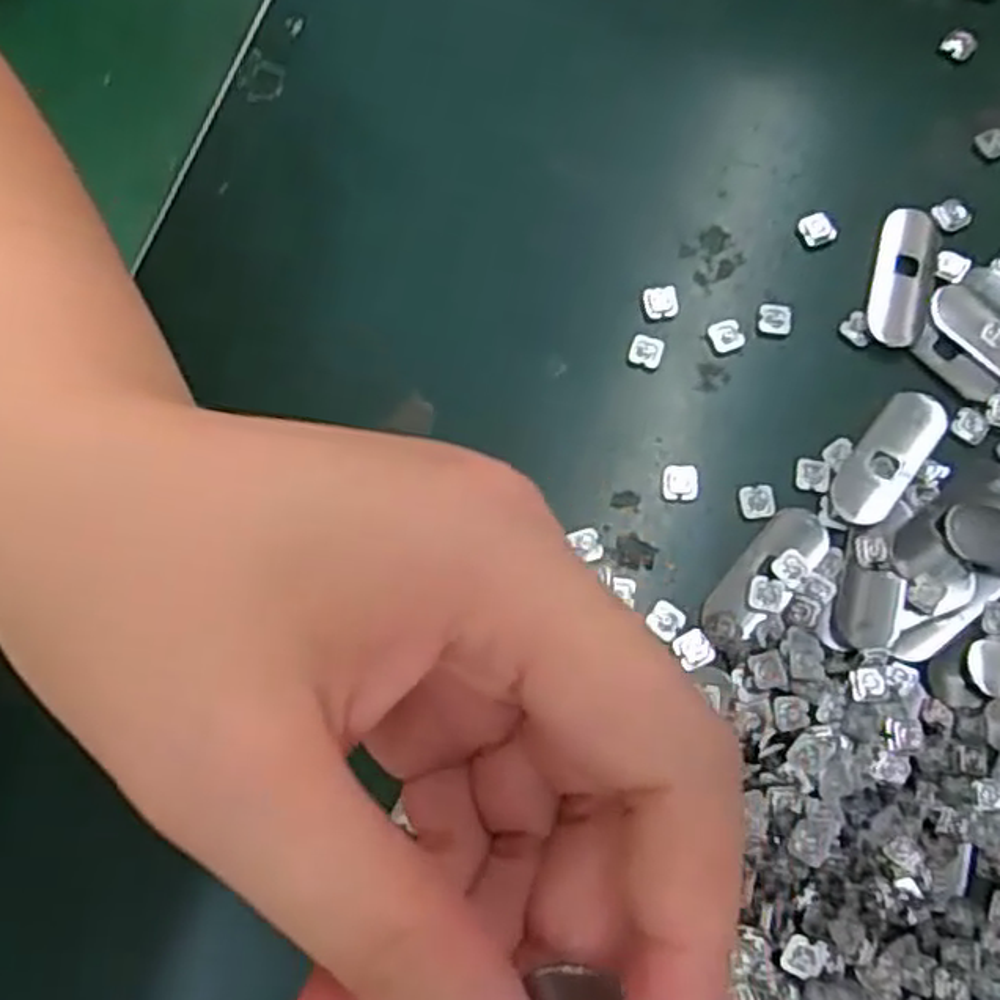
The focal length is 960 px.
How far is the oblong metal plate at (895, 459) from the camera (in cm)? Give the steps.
Endpoints: (930, 396), (842, 521)
Real size ≈ 4.7 cm
Size in the image = √((930 − 842)² + (521 − 396)²) = 153 px
Distance = focal length × real size ÷ size in the image = 960 × 4.7 ÷ 153 = 29.5 cm
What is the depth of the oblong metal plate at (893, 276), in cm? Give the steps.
Endpoints: (916, 208), (889, 348)
Real size ≈ 4.6 cm
Size in the image = √((916 − 889)² + (348 − 208)²) = 143 px
Distance = focal length × real size ÷ size in the image = 960 × 4.6 ÷ 143 = 30.9 cm
